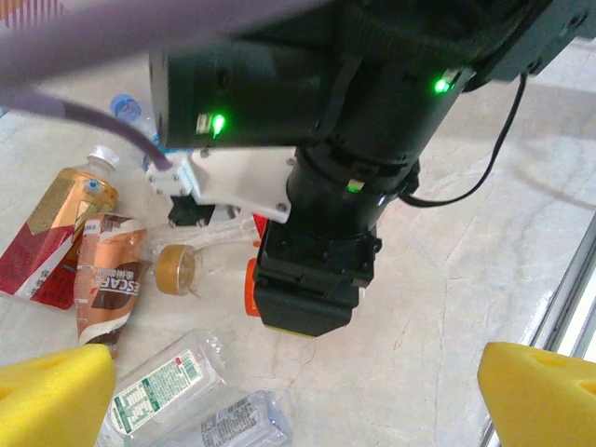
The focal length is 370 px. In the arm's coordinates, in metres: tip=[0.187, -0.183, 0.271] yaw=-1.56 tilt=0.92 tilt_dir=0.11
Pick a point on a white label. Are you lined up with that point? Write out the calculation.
White label: pixel (145, 398)
Going straight down, the gripper lands at: (332, 393)
Offset right in the picture ≈ -0.143 m
Offset up in the picture ≈ -0.004 m
Picture right, in the arm's axes = (cos(yaw), sin(yaw)) = (cos(-1.56), sin(-1.56)) = (0.011, -1.000)
Picture up, in the arm's axes = (-sin(yaw), cos(yaw)) = (1.000, 0.011)
Move = offset right × picture right + offset up × picture up = -0.143 × (0.011, -1.000) + (-0.004) × (1.000, 0.011) = (-0.006, 0.143) m
Goal = tip + move = (0.187, -0.183) + (-0.006, 0.143) = (0.181, -0.040) m
Distance to move = √((-0.006)² + 0.143²) = 0.143 m
Lined up (within 0.02 m)? 0.143 ≥ 0.02, so no
